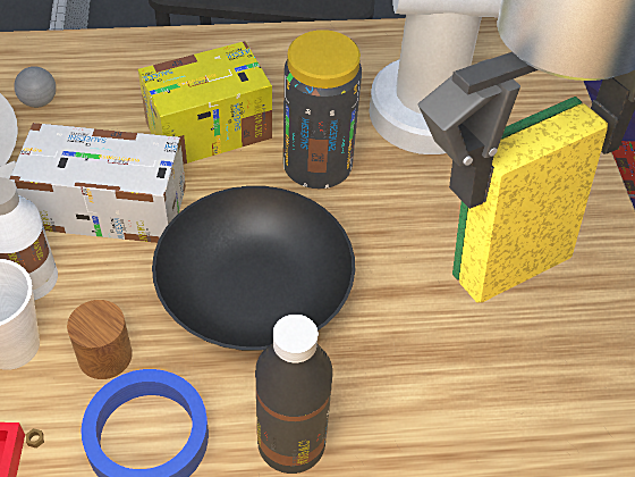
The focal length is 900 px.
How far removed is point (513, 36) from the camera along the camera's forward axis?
424 millimetres

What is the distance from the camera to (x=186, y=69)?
89.3 centimetres

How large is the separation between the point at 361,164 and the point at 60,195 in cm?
30.1

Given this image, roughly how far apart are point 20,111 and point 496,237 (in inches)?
24.56

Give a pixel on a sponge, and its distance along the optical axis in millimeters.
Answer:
[530,200], 499 millimeters

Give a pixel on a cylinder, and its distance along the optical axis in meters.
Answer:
(100, 339), 0.728 meters

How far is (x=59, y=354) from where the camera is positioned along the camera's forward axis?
776mm

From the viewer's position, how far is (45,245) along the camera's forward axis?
78.3 centimetres

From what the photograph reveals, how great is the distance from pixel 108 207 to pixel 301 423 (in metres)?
0.293

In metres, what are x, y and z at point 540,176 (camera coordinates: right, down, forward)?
(0.119, -0.033, 0.487)

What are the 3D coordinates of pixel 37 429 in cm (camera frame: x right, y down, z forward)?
(-22.6, 15.4, 72.6)

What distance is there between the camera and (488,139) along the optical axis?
446 millimetres

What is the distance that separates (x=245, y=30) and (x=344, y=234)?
0.349 metres

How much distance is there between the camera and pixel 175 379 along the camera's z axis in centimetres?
73.9

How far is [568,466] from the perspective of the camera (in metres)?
0.733

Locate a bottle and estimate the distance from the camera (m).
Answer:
(15, 233), 0.741 m

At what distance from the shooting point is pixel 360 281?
836 mm
